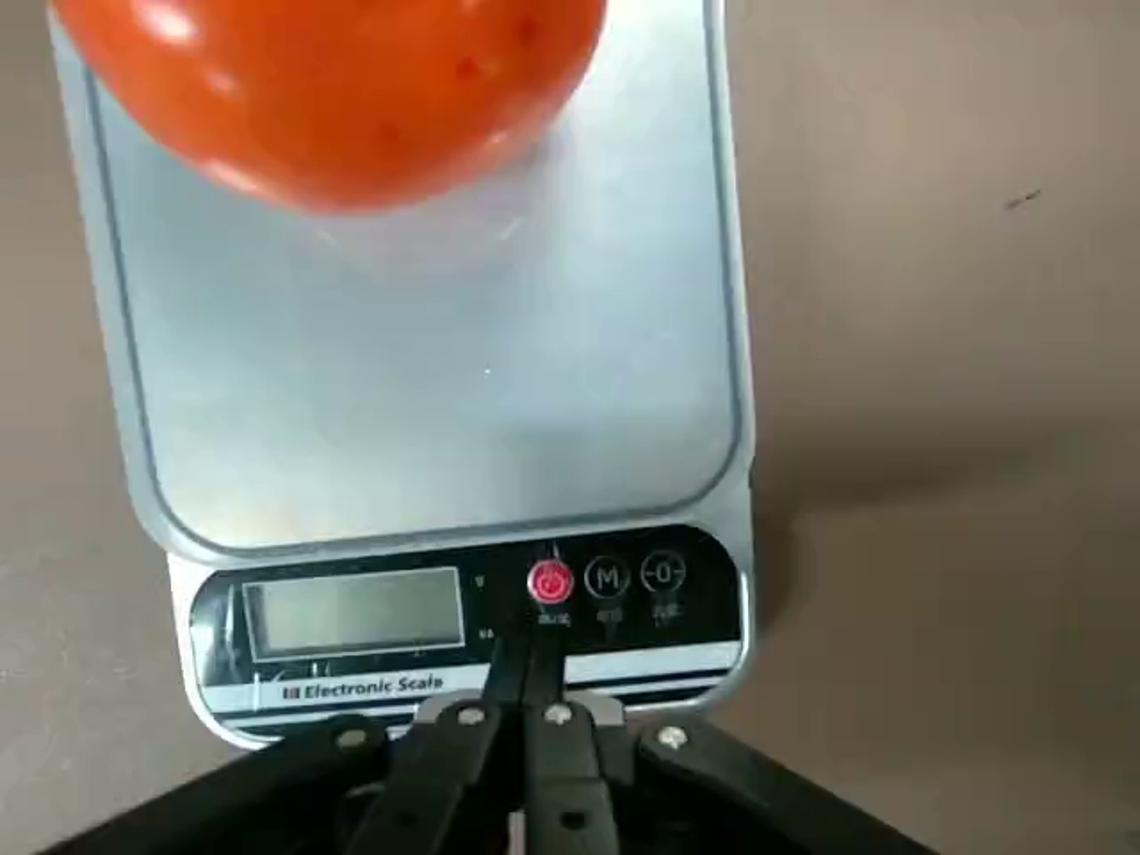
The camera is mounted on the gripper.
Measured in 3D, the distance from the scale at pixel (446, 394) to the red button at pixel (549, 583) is 5.7 cm.
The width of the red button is 1.2 cm.
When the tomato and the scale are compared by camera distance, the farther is the scale.
